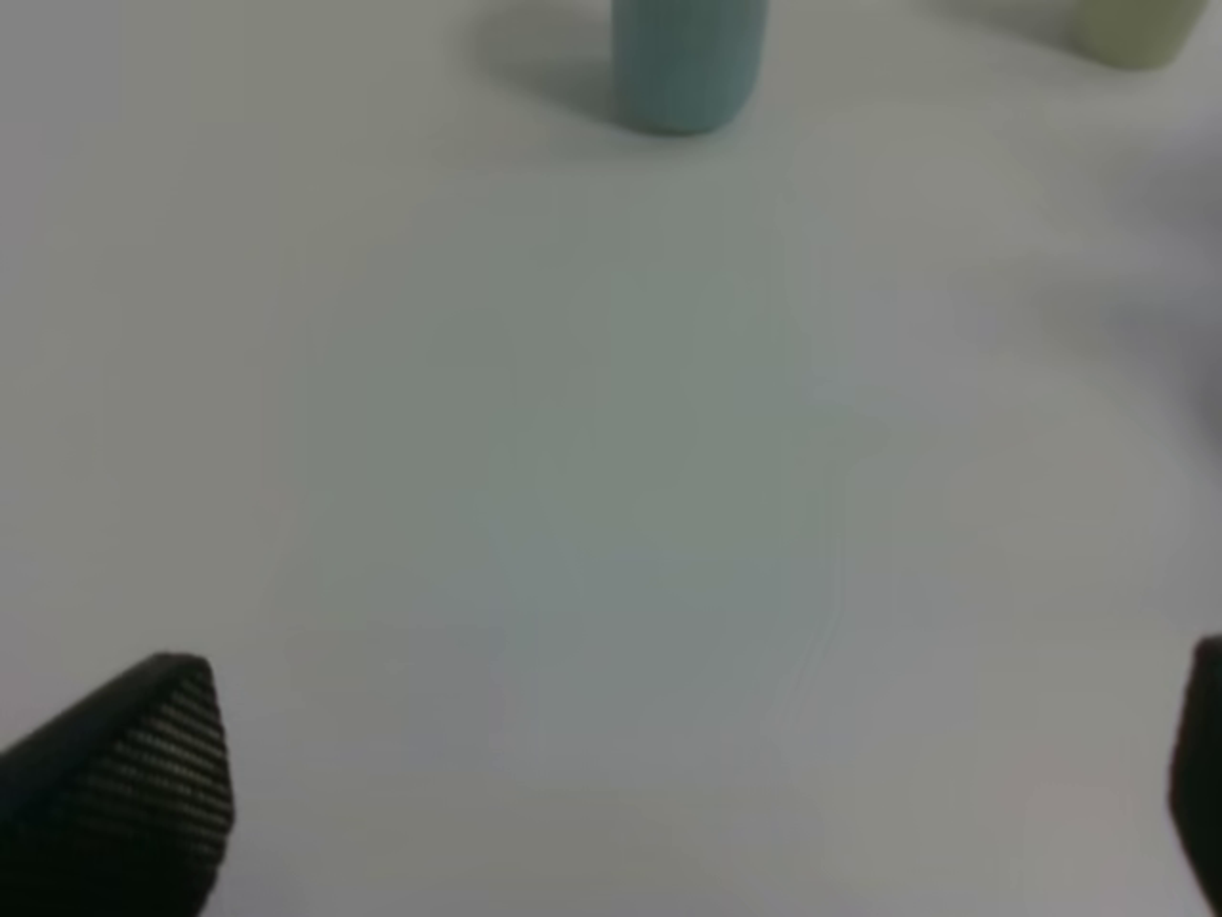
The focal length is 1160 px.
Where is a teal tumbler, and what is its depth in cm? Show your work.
Location: (684, 52)
Opposite edges: (615, 66), (758, 66)
Span in pixels = 758 - 615 = 143 px
Real span ~ 5.6 cm
Depth = focal length * real span / span in pixels = 1160 * 5.6 / 143 = 45.4 cm
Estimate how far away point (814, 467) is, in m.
0.377
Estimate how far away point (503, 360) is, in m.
0.407
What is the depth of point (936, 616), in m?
0.342
